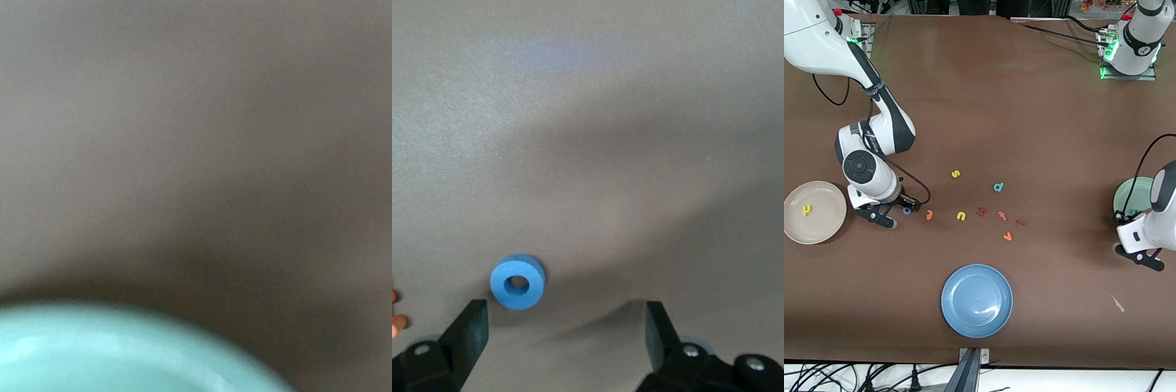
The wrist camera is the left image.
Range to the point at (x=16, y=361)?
around 231 millimeters
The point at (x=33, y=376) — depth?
around 235 millimeters
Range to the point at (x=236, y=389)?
around 226 millimeters
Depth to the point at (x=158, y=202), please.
around 220 millimeters
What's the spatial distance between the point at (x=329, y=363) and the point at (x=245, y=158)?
around 83 millimeters
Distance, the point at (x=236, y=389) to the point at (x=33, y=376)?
around 68 millimeters
